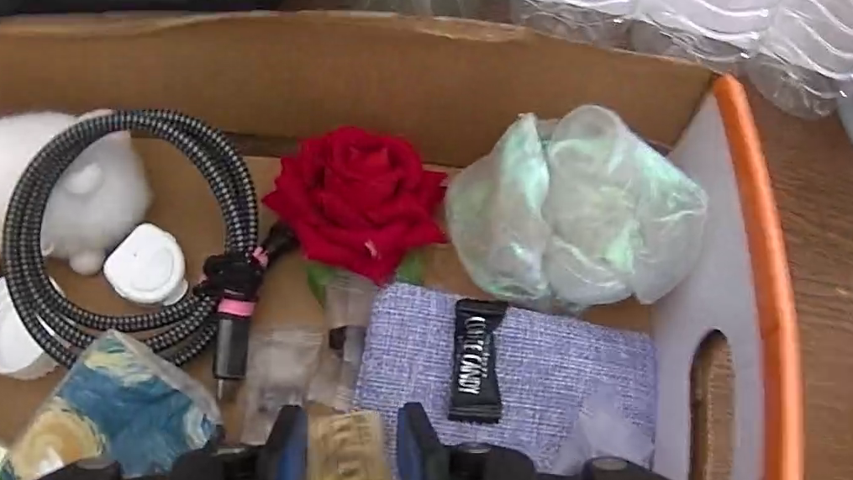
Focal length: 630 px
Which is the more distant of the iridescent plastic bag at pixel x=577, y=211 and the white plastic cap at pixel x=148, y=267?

white plastic cap

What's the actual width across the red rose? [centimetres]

4.9

